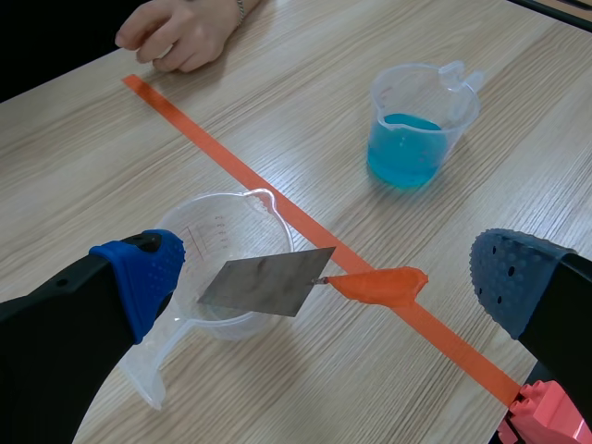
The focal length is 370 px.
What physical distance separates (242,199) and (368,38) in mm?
383

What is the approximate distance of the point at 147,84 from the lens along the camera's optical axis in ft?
1.48

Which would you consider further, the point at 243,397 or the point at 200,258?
the point at 200,258

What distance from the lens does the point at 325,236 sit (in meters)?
0.34

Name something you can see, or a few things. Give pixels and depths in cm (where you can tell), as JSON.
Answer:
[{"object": "clear cup", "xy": [217, 223]}, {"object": "metal plate", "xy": [269, 282], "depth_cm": 21.9}]

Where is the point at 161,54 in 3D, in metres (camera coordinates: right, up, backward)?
(-0.158, 0.201, -0.414)

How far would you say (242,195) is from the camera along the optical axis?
9.80 inches

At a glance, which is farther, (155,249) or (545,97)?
(545,97)

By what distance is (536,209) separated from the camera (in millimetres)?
358

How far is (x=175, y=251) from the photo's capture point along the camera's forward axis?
0.343ft

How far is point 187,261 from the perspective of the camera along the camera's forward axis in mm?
280

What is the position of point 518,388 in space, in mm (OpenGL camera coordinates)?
(164, -119, -269)

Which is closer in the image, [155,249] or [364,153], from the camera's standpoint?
[155,249]

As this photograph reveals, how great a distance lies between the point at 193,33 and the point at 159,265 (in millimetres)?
393

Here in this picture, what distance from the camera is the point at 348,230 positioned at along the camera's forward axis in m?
0.34

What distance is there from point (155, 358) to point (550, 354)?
0.638 ft

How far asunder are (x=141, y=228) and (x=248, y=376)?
17.0 centimetres

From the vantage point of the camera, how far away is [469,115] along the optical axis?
31.5 cm
